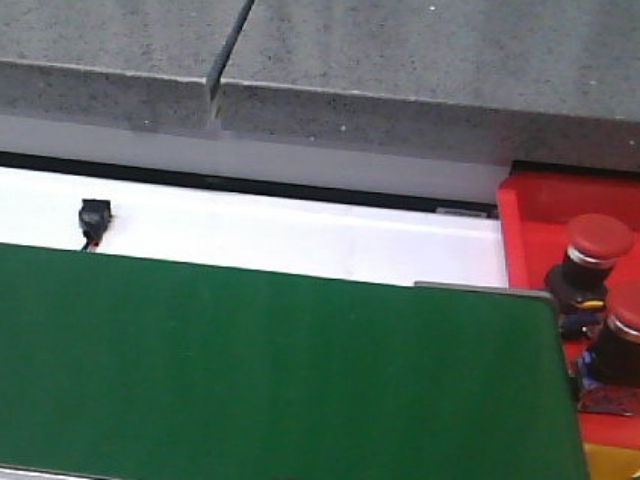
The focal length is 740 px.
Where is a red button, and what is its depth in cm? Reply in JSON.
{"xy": [598, 236], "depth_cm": 43.2}
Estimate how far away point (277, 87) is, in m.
0.518
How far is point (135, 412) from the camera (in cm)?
34.7
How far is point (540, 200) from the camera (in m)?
0.551
